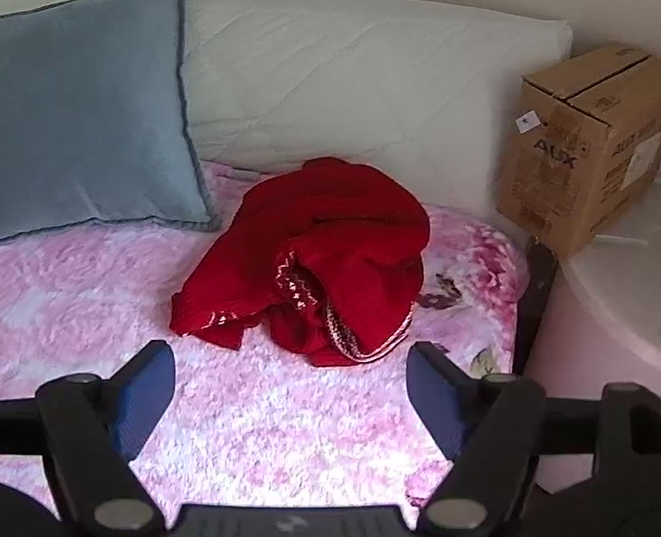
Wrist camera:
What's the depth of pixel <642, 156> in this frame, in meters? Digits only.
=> 0.745
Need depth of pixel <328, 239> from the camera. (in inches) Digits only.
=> 26.2
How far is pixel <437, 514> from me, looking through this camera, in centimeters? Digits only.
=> 6.5
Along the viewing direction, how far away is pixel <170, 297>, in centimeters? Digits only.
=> 69.1
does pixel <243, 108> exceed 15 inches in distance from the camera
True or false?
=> True
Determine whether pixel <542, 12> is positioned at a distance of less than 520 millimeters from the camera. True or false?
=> False
